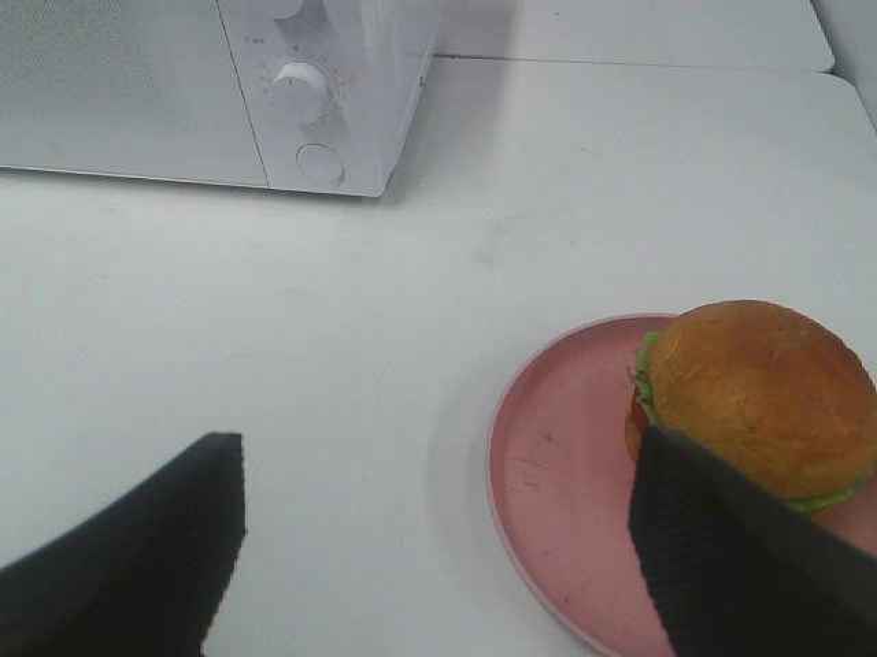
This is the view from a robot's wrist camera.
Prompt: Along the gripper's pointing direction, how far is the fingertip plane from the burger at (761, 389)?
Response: The burger at (761, 389) is 0.156 m ahead.

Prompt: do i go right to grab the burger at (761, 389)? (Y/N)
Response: Y

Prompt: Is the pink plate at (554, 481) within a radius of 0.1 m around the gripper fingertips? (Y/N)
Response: N

